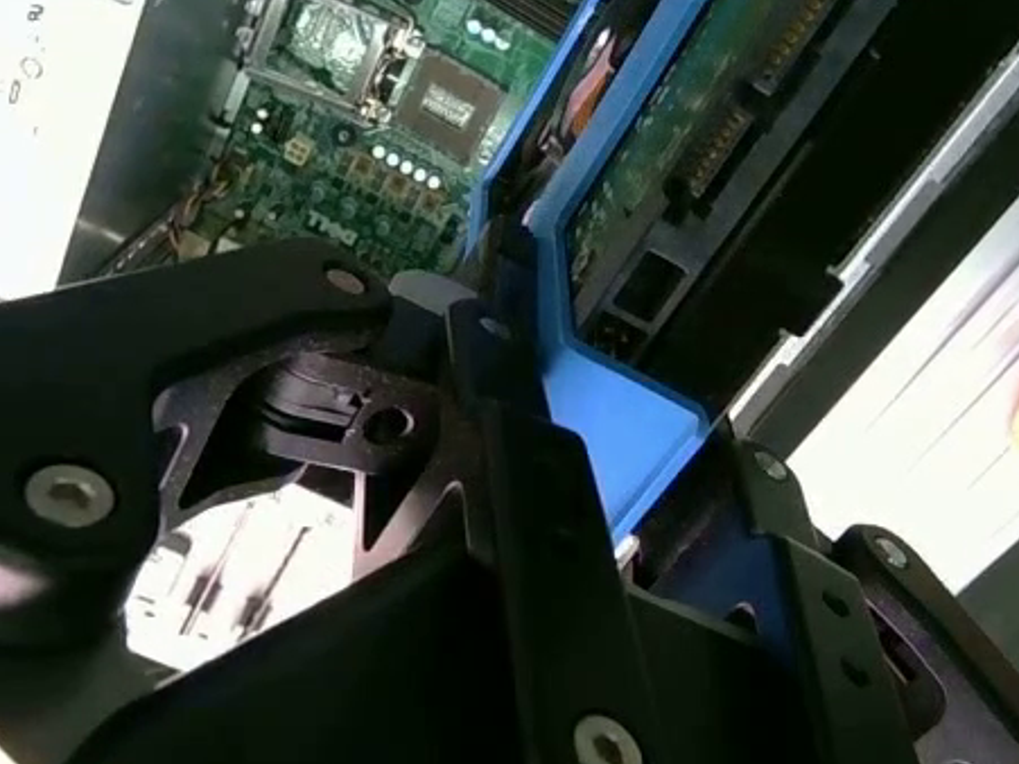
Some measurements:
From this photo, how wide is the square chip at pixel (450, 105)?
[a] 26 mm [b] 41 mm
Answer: b
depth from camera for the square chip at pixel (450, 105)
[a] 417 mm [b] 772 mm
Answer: a
